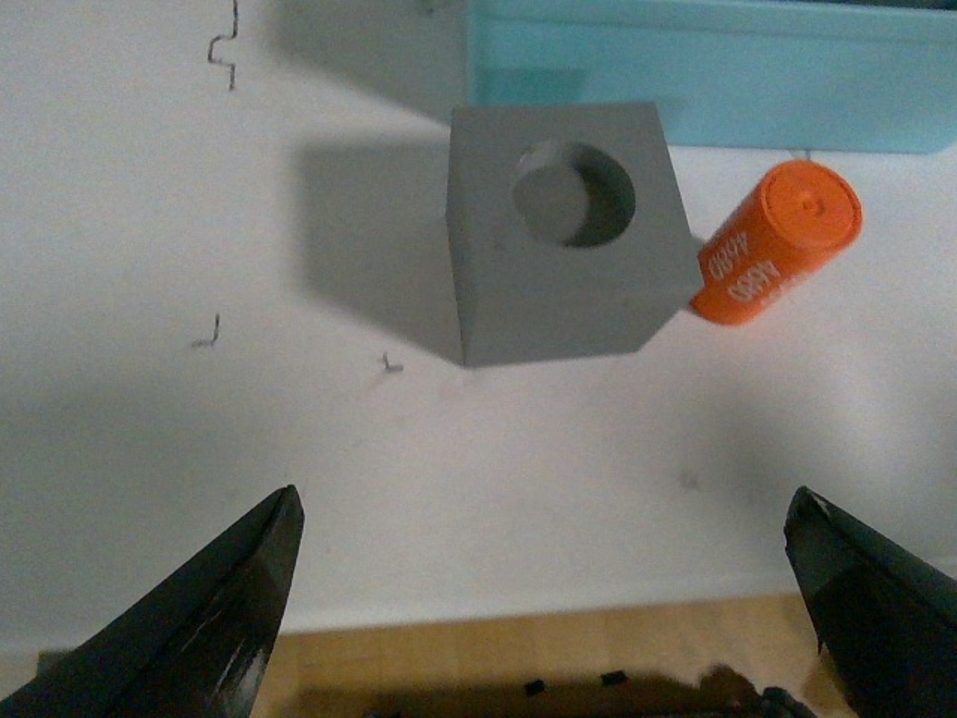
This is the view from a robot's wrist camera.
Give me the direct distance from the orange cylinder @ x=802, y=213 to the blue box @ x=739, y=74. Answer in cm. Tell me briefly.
Approximately 9.1 centimetres.
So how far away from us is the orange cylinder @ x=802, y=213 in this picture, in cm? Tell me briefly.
It's 24.4 centimetres away.
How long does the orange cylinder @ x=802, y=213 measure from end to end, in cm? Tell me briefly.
Maybe 8.7 centimetres.
